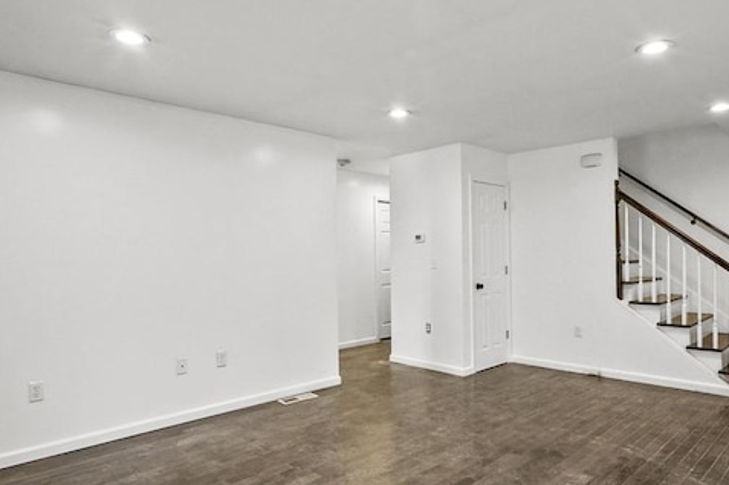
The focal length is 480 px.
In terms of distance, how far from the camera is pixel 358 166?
6729 mm

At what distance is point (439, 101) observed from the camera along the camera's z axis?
385 cm

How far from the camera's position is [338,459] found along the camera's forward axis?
10.3 feet

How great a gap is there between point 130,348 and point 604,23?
3.85 meters

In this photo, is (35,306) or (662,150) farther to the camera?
(662,150)

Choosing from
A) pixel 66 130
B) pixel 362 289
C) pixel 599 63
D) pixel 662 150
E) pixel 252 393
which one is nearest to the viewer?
pixel 599 63

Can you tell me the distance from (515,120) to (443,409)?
2655mm

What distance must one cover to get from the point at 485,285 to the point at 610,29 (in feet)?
11.0

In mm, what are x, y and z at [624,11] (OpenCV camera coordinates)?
(1318, -1169, 2357)

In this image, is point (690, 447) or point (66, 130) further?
point (66, 130)

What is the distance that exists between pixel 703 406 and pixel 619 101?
105 inches

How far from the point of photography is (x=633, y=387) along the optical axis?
4.47 m

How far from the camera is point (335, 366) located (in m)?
5.03

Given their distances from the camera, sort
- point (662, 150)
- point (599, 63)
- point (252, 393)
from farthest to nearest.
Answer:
1. point (662, 150)
2. point (252, 393)
3. point (599, 63)

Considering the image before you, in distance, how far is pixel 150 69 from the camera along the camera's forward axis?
11.0 feet

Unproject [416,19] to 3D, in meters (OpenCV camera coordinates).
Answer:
(0.28, -1.16, 2.52)

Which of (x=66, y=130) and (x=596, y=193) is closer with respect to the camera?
(x=66, y=130)

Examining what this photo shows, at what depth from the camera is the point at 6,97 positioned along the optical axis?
3433 millimetres

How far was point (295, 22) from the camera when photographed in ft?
8.57

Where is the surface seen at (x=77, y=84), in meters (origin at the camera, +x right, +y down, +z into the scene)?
(-2.02, -1.11, 3.67)

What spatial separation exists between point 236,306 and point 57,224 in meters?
1.45

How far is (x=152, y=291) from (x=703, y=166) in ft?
18.8

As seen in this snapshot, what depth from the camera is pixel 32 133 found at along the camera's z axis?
11.5ft
